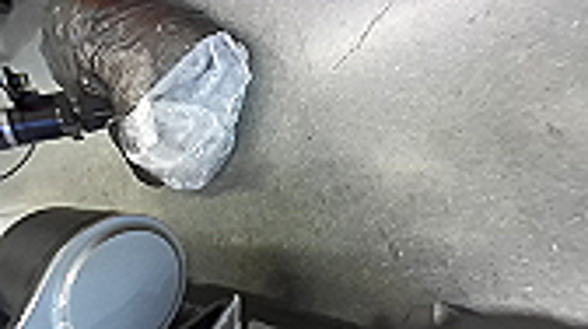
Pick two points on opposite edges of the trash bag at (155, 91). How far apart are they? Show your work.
Physical span ≈ 31.3 cm
Edges: (52, 64), (235, 112)
Span in pixels = √((235 − 52)² + (112 − 64)²) = 189 px
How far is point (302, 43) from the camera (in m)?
0.461
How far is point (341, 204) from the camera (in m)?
0.448
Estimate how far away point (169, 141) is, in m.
0.473
